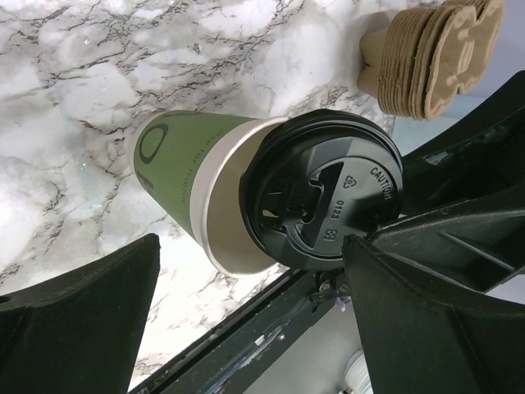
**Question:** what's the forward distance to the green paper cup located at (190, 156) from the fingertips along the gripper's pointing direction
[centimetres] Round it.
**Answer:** In the gripper's forward direction, the gap from the tips to the green paper cup located at (190, 156) measures 4 centimetres.

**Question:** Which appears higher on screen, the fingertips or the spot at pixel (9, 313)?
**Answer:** The fingertips are higher in the image.

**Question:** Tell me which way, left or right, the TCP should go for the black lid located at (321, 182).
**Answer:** Aligning the TCP with the black lid located at (321, 182) requires a shift to the right.

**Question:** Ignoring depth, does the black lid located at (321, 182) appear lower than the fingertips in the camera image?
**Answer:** No.

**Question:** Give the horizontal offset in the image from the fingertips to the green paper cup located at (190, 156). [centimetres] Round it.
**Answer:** With respect to the gripper tips, the lateral displacement of the green paper cup located at (190, 156) is 3 centimetres left.

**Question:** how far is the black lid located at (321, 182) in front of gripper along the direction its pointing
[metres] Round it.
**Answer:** In the pointing direction, the distance still to close between the jaws and the black lid located at (321, 182) is 0.02 metres.

